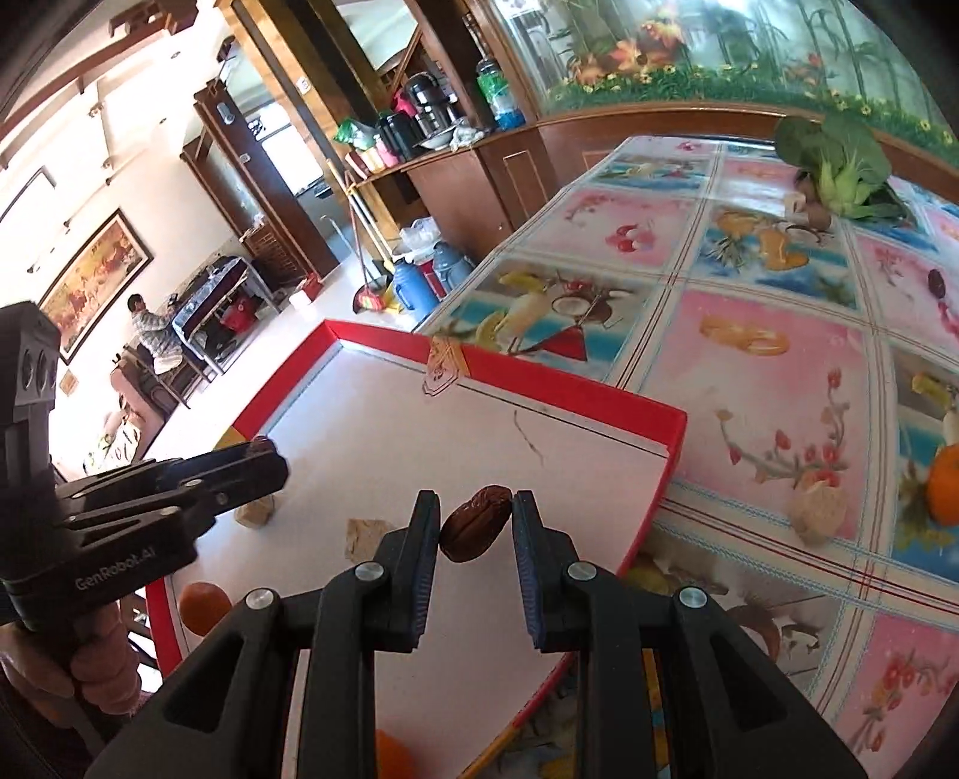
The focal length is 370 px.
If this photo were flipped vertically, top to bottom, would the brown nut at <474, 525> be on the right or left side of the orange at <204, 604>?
Right

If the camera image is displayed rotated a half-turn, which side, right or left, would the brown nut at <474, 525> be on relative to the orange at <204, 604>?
Left

